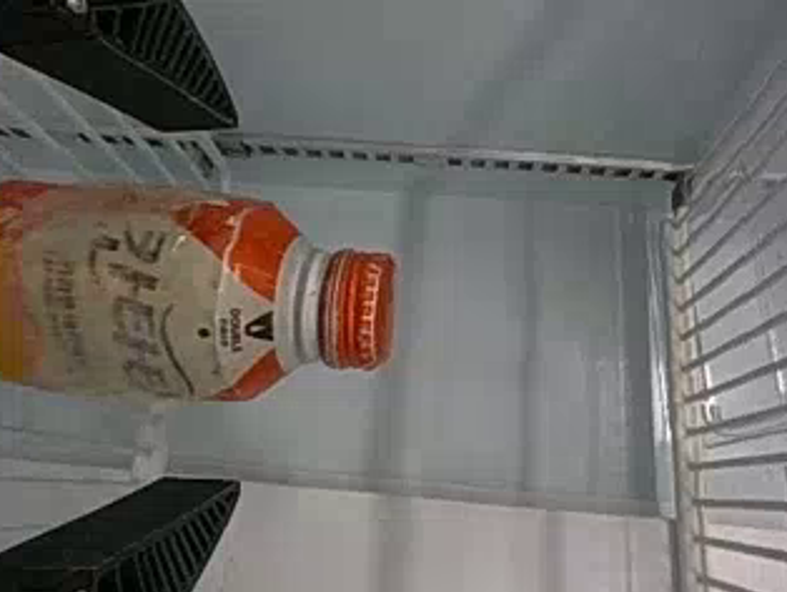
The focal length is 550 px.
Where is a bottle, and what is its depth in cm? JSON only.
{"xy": [169, 297], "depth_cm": 14.6}
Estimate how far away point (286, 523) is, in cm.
27.6
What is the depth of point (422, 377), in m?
0.314
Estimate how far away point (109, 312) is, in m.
0.147
